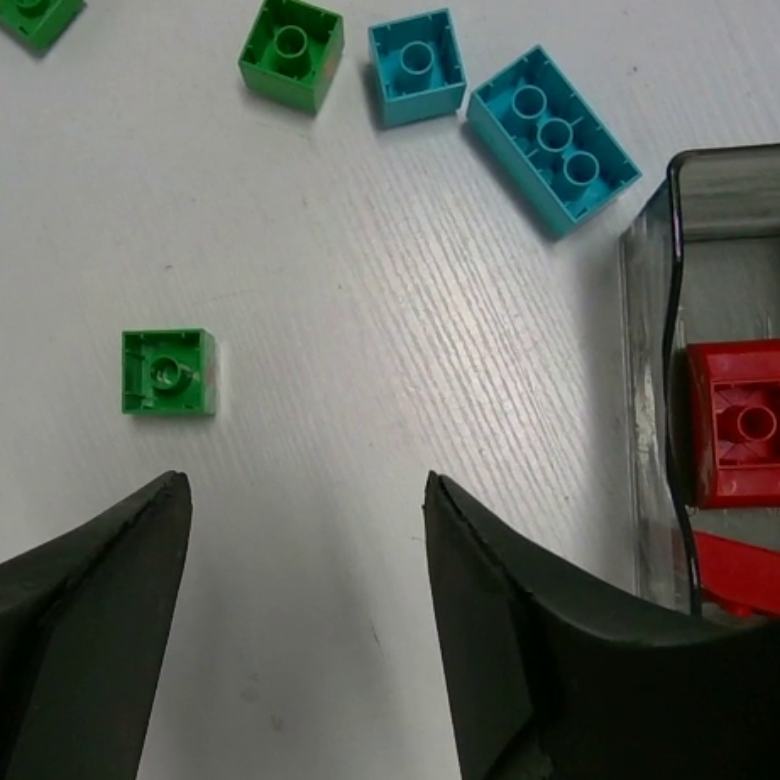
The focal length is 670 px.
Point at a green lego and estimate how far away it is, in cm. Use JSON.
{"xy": [290, 58], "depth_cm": 25.3}
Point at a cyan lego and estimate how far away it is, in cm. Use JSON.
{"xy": [530, 117], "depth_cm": 24.6}
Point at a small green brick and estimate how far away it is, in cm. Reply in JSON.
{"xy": [170, 364], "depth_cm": 25.8}
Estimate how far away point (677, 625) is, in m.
0.07
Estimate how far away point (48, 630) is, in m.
0.08
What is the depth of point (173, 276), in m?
0.28
